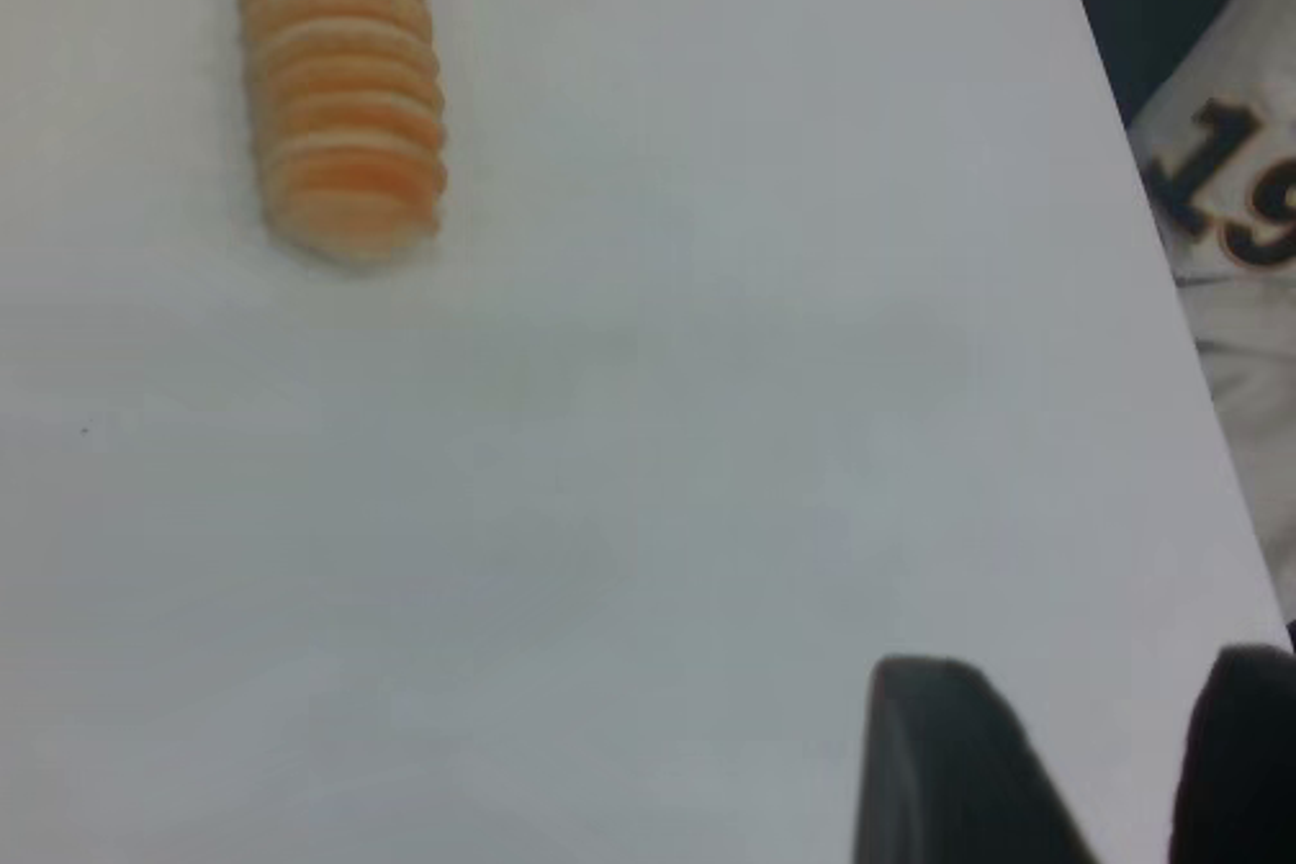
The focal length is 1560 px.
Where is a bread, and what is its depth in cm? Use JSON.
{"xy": [343, 75], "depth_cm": 49.2}
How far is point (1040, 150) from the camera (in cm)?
55.9
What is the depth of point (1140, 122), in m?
0.672
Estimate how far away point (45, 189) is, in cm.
51.2
